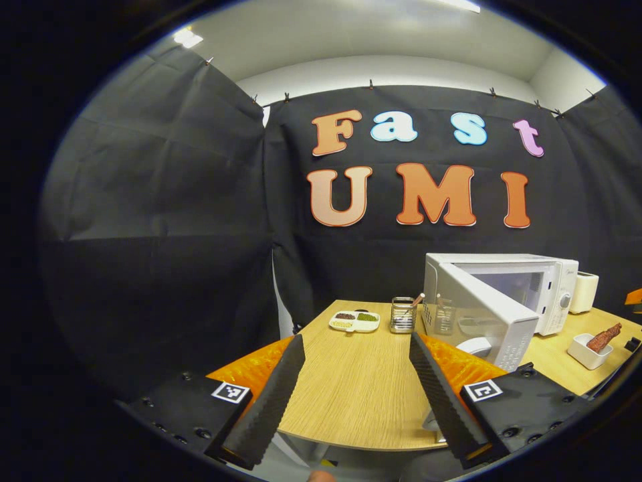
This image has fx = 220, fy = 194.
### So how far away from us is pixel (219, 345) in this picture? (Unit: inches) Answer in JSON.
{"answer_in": 29}

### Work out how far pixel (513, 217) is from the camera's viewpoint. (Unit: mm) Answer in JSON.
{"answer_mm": 700}

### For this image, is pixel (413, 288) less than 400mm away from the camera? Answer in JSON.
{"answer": false}

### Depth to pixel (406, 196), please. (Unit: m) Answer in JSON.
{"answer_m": 0.88}

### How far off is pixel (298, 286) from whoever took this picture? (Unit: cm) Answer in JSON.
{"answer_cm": 115}

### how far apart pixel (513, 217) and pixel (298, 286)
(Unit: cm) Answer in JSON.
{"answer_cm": 120}

